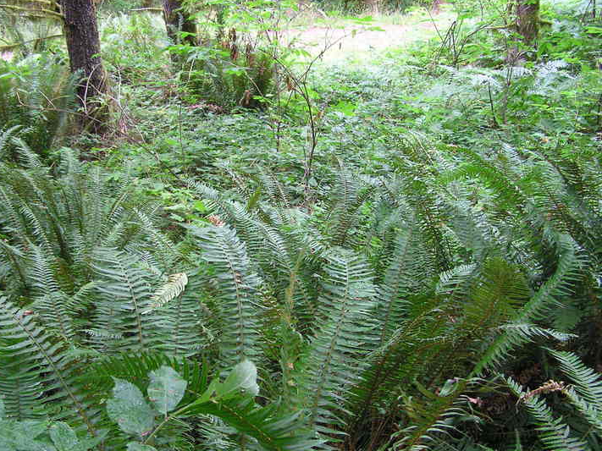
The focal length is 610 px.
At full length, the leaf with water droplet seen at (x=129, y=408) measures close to 8.6 centimeters.
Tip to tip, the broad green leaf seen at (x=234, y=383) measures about 9.3 centimeters.
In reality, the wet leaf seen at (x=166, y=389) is 5.1 centimeters wide.
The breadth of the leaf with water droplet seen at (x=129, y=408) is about 5.5 centimeters.
